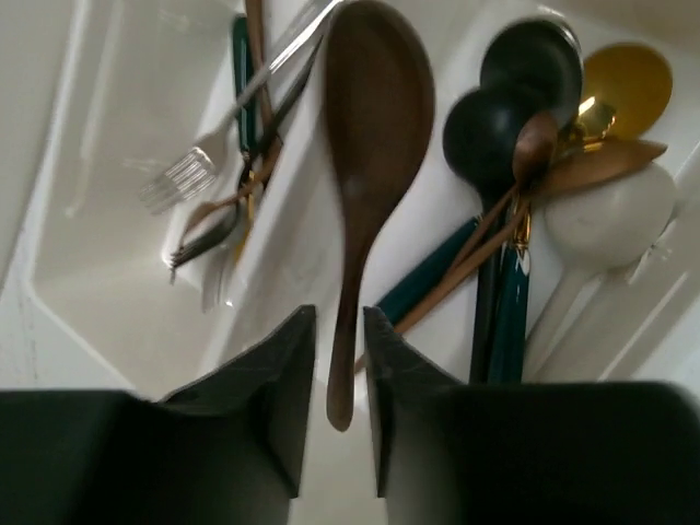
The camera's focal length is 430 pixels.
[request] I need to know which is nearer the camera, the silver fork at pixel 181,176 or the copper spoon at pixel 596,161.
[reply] The copper spoon
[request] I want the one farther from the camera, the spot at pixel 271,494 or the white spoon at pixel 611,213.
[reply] The white spoon at pixel 611,213
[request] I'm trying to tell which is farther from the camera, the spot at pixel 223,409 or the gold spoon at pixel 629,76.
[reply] The gold spoon at pixel 629,76
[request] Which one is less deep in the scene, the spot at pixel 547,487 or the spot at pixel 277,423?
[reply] The spot at pixel 547,487
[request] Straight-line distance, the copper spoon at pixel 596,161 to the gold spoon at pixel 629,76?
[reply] 5.4cm
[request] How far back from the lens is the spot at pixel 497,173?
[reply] 18.1cm
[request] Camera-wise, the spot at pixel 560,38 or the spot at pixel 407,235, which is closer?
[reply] The spot at pixel 560,38
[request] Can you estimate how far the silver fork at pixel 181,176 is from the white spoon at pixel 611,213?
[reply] 24.2cm
